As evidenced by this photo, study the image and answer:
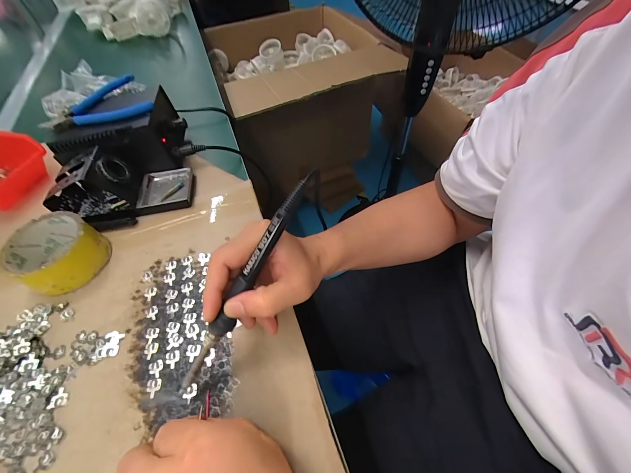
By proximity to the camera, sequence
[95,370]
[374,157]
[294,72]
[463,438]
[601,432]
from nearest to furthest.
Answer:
[601,432], [95,370], [463,438], [294,72], [374,157]

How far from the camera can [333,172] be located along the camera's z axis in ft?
4.109

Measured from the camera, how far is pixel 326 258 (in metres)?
0.289

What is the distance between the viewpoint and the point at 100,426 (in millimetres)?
242

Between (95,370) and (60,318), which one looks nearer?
(95,370)

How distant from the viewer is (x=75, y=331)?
290 millimetres

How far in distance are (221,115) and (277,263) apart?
0.403 meters

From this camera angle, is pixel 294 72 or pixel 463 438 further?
pixel 294 72

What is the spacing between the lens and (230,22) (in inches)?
47.79

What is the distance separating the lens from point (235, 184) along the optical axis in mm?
410

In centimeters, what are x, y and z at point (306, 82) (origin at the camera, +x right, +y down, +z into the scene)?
(-2.7, -44.8, 81.4)

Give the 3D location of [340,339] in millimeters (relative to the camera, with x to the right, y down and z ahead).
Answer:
(38, 156, 426)

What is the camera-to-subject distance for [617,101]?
0.183m

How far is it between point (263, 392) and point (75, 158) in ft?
1.233

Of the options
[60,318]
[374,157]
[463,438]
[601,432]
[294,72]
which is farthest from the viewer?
[374,157]

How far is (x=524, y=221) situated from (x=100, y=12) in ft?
4.257

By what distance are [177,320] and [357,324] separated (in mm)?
250

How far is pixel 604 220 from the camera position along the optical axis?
19.6 centimetres

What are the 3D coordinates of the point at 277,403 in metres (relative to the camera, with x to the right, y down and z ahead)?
(-0.033, 0.146, 0.246)

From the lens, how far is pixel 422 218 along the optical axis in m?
0.343

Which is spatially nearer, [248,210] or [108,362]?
[108,362]

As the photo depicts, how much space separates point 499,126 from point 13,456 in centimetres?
51.4

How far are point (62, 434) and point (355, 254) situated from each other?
12.28 inches
